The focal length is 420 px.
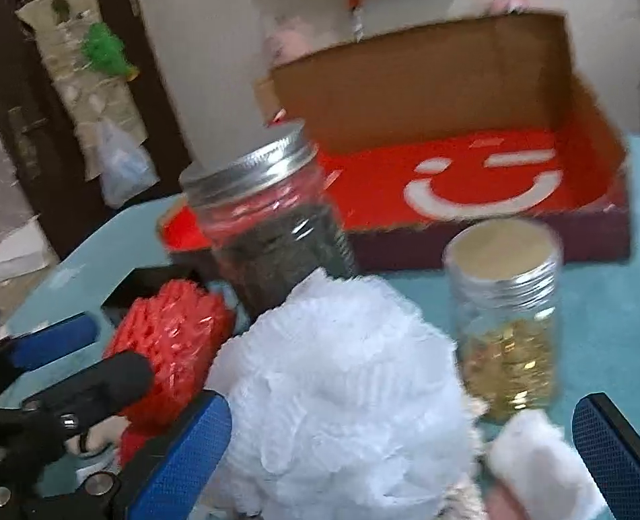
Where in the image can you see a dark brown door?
(2, 61)

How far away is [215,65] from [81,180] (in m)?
0.683

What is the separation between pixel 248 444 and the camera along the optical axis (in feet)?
0.343

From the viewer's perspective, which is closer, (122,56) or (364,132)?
(364,132)

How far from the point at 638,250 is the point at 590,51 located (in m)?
1.144

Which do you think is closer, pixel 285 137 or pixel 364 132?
pixel 285 137

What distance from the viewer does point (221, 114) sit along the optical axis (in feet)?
5.419

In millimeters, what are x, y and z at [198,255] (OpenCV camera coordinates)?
(-101, -4, 332)

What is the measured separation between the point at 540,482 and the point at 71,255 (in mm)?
743

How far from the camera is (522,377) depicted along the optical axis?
140 mm

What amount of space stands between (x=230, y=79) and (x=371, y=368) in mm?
1666

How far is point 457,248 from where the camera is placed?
0.138m

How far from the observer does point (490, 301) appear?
124mm

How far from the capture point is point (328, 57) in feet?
1.492

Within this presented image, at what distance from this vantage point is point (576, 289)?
0.655 feet

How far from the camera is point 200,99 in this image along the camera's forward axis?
1650 millimetres

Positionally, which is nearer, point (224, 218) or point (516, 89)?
point (224, 218)

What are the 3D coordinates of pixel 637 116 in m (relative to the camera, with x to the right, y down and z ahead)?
(0.976, -0.482, 0.974)
